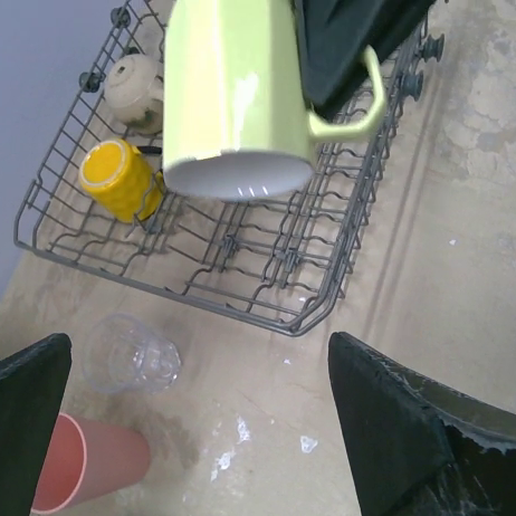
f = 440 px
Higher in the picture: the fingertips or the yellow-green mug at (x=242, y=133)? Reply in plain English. In the picture, the yellow-green mug at (x=242, y=133) appears higher than the fingertips.
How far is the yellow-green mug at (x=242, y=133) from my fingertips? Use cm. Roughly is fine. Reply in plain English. Distance from the fingertips to the yellow-green mug at (x=242, y=133): 10 cm.
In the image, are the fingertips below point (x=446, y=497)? No.
